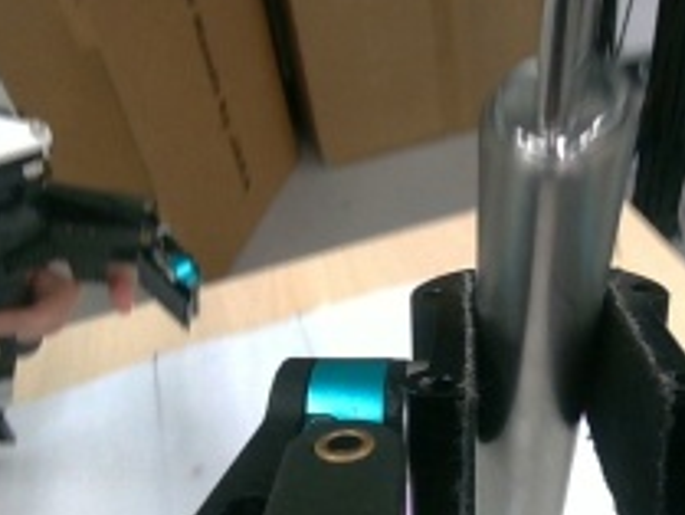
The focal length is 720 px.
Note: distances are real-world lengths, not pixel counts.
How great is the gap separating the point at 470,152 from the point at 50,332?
5.649 feet

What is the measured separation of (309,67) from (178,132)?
1.573ft

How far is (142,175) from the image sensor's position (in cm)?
143.7

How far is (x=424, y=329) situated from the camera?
92 mm

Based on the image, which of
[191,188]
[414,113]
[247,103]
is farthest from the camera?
[414,113]

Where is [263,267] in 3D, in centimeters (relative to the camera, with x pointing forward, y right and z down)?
(176.3, -17.9, 2.6)

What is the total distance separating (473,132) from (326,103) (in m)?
0.471

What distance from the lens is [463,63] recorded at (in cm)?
197.3

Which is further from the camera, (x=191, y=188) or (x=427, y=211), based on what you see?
(x=427, y=211)

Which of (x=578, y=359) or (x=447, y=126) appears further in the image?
(x=447, y=126)

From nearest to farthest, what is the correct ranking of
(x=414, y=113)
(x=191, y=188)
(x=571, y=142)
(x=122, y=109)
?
1. (x=571, y=142)
2. (x=122, y=109)
3. (x=191, y=188)
4. (x=414, y=113)

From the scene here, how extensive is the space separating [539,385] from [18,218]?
0.329 metres

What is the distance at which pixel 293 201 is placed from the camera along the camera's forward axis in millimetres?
1952

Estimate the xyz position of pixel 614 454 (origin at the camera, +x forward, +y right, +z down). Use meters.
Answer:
(0.087, 0.035, 0.026)

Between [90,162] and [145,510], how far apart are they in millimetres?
1092

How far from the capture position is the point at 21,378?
0.637 meters

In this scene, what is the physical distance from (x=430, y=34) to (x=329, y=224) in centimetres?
56.5

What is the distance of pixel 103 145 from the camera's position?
143.1 centimetres

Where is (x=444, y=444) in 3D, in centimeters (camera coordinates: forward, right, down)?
(7.8, 1.1, 2.1)

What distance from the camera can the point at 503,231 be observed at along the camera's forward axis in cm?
8.2

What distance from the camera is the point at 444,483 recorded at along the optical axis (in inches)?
3.13

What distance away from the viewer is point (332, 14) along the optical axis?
1.777 m
